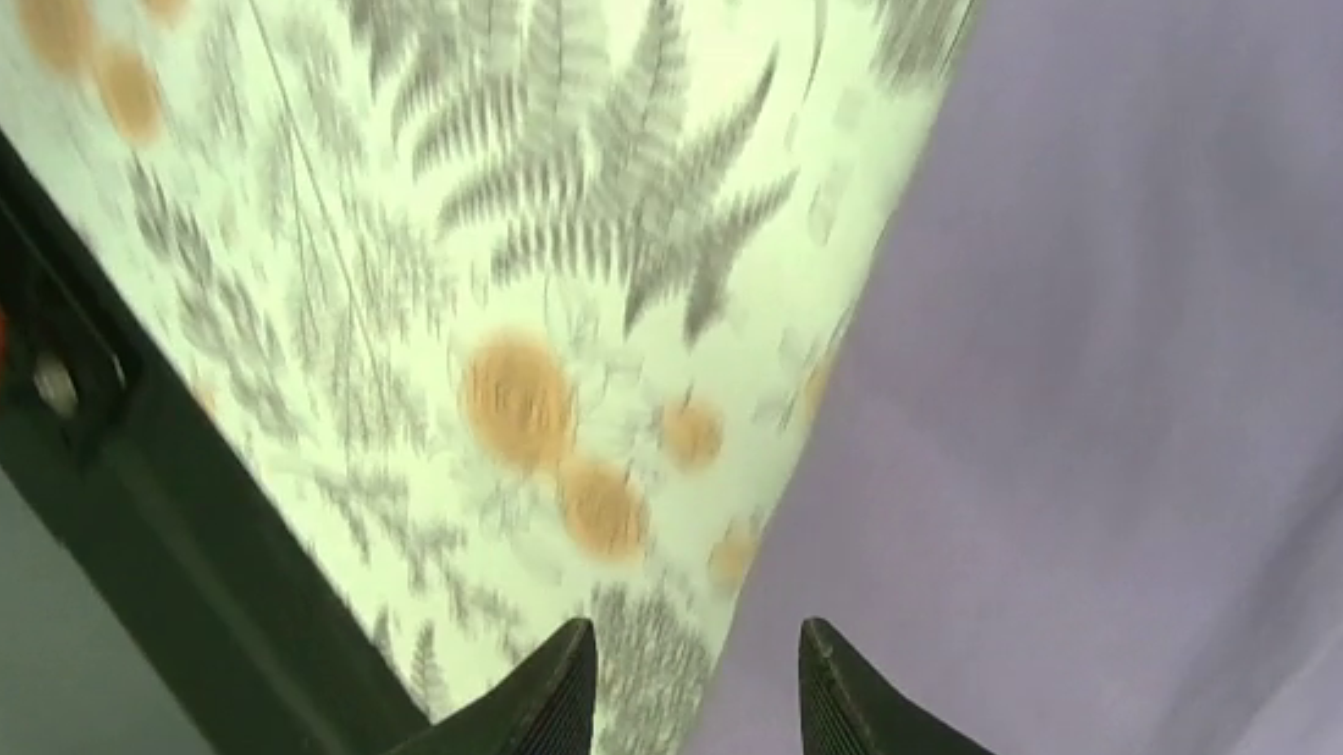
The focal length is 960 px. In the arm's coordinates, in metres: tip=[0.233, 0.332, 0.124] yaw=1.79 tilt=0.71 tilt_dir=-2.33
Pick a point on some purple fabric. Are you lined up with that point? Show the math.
Purple fabric: at (1134, 497)
Going straight down, the gripper lands at: (881, 480)
Error right in the image ≈ 0.058 m
Error up in the image ≈ 0.003 m
Image right, in the arm's axes = (cos(yaw), sin(yaw)) = (cos(1.79), sin(1.79)) = (-0.217, 0.976)
Image up, in the arm's axes = (-sin(yaw), cos(yaw)) = (-0.976, -0.217)
Move = error right * image right + error up * image up = 0.058 * (-0.217, 0.976) + 0.003 * (-0.976, -0.217) = (-0.016, 0.056) m
New position = tip + move = (0.233, 0.332) + (-0.016, 0.056) = (0.217, 0.388) m
Distance to move = sqrt((-0.016)^2 + 0.056^2) = 0.058 m
Lined up (within 0.02 m)? 0.058 >= 0.02, so no
